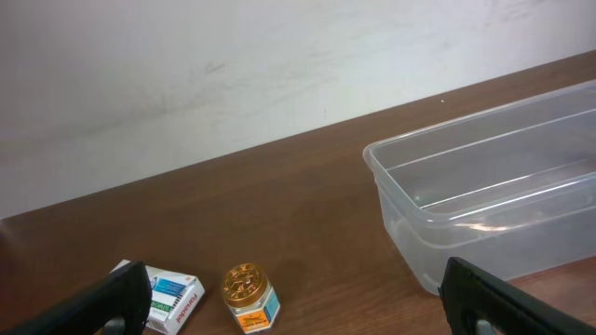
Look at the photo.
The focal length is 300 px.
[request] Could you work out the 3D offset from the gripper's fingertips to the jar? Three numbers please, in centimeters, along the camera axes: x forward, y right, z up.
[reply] (15.6, -4.1, -7.1)
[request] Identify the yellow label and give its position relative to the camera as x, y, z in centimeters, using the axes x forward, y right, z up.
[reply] (26.3, -4.0, -13.4)
